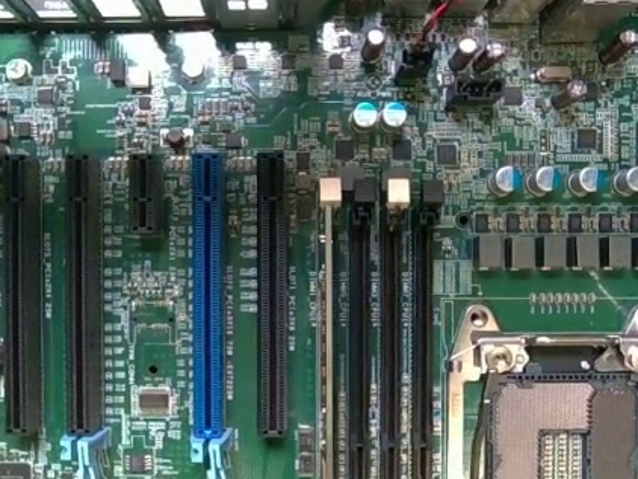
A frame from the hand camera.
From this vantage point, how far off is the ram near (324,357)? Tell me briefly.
In camera coordinates, the ram near (324,357) has a depth of 19.2 cm.
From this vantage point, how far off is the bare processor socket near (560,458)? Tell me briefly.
In camera coordinates, the bare processor socket near (560,458) has a depth of 19.4 cm.
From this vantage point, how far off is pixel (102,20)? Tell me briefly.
In camera coordinates, pixel (102,20) has a depth of 19.4 cm.
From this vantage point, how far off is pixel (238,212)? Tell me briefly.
In camera coordinates, pixel (238,212) has a depth of 19.7 cm.
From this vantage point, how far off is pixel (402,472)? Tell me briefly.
In camera coordinates, pixel (402,472) has a depth of 19.1 cm.
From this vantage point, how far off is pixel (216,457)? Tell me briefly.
In camera coordinates, pixel (216,457) has a depth of 17.7 cm.
